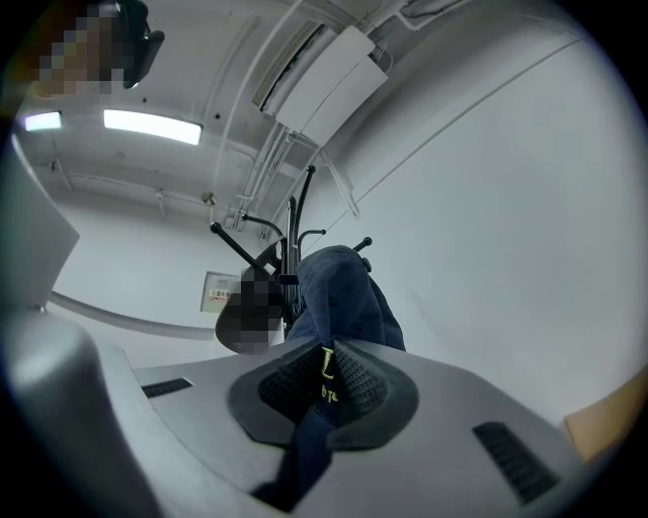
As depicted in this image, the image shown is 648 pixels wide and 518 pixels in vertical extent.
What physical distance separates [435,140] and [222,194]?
99.79 inches

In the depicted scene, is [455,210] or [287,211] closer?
[455,210]

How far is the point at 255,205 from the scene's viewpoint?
7.227ft

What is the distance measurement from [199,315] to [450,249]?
259.4 centimetres

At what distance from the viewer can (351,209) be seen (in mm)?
1090

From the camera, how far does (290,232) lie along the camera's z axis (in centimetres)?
43.3

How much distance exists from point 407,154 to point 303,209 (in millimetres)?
1373

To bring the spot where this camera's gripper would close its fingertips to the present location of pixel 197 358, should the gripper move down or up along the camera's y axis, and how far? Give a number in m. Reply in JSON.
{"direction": "down", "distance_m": 1.232}

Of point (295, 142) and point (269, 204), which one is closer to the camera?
point (295, 142)

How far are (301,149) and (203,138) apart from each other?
1.212 meters

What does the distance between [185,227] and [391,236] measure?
2.926m

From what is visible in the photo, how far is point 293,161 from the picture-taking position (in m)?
1.817

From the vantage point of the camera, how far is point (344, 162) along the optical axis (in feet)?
4.558

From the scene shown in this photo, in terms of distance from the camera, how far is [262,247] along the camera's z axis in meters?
2.636

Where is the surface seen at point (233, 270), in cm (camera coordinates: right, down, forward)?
(-144.3, 17.9, 217.7)

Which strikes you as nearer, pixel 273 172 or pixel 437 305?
pixel 437 305

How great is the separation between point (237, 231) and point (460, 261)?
2.960 metres

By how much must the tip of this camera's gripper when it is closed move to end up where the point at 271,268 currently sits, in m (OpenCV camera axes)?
(-0.143, -0.027, 0.304)

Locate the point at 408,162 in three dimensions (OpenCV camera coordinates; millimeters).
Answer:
(514, -603, 792)

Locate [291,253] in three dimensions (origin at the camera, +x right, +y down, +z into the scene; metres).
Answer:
(-0.091, -0.015, 0.394)

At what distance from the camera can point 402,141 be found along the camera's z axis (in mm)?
846

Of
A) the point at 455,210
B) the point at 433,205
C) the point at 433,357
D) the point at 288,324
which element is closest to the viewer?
the point at 288,324

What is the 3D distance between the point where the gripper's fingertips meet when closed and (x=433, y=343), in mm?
678

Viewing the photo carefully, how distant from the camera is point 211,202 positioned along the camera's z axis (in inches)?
65.87

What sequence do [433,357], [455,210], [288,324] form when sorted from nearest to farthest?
[288,324] < [433,357] < [455,210]

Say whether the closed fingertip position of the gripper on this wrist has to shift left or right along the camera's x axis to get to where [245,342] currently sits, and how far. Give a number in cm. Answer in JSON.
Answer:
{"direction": "left", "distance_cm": 18.1}

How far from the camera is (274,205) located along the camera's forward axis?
92.78 inches
